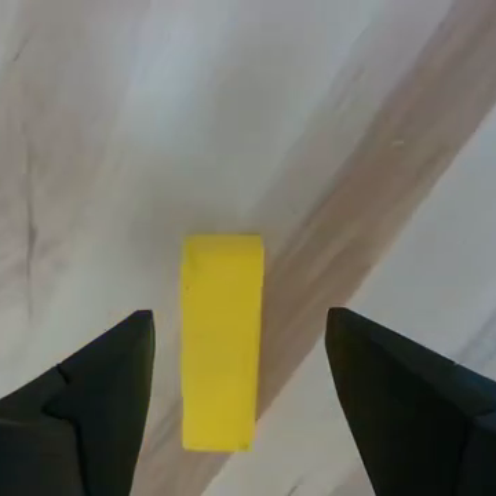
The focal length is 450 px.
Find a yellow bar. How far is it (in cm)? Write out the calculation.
Pixel: (222, 339)
Edges: (181, 343), (259, 343)
Span in the image = 259 - 181 = 78 px
True span ≈ 2.3 cm
Depth = focal length · true span / span in the image = 450 · 2.3 / 78 = 13.3 cm
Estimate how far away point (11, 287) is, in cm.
15.6
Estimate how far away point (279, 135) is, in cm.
13.5
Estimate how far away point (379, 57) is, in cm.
12.6
